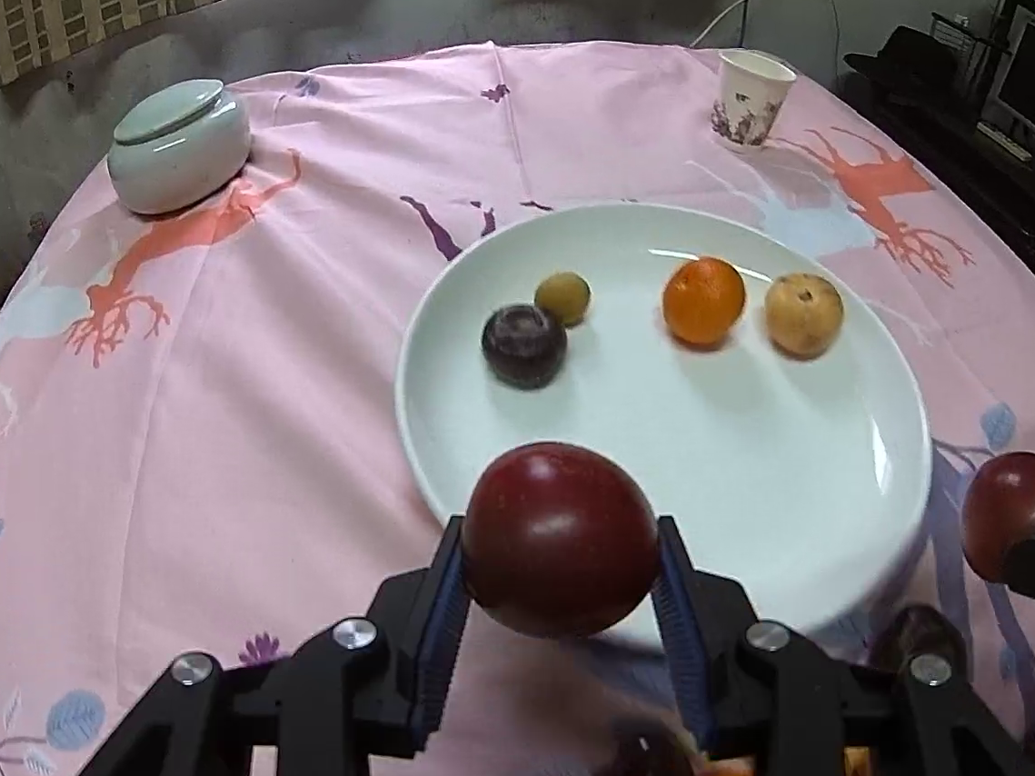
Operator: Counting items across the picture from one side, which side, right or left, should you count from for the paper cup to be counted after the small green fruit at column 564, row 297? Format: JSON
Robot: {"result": "left"}
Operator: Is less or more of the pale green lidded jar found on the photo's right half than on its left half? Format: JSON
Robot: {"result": "less"}
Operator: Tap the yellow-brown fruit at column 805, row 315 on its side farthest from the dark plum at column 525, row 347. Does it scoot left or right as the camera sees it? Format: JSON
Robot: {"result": "left"}
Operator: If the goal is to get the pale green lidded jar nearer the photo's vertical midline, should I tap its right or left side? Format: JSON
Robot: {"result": "left"}
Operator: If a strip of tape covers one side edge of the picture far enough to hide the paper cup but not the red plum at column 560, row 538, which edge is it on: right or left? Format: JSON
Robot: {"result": "right"}
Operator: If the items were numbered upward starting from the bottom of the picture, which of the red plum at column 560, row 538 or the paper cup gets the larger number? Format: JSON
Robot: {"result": "the paper cup"}
